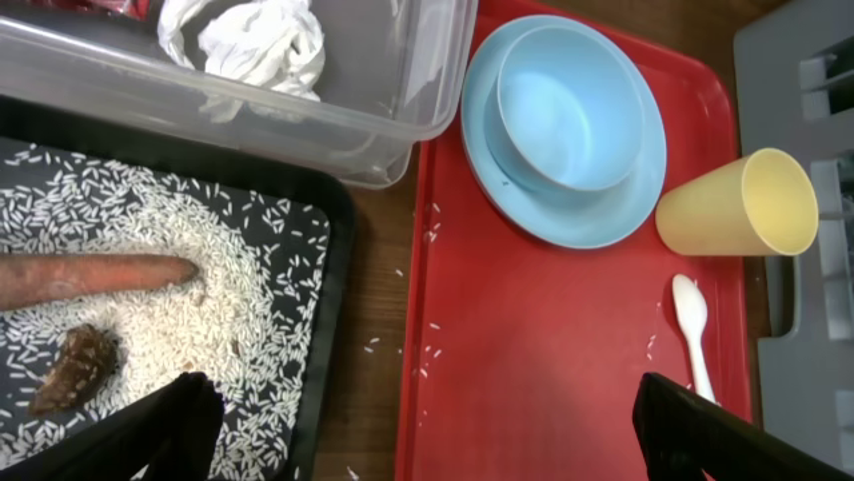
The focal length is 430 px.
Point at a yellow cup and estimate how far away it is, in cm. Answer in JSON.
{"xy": [742, 213], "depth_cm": 28.7}
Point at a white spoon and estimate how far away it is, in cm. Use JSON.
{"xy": [691, 311], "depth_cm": 35.5}
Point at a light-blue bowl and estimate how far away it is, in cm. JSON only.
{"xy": [565, 111], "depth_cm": 35.0}
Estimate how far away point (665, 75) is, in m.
0.398
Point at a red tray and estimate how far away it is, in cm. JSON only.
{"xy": [547, 313], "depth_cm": 32.0}
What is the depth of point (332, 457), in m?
0.260
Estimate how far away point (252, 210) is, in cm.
26.4
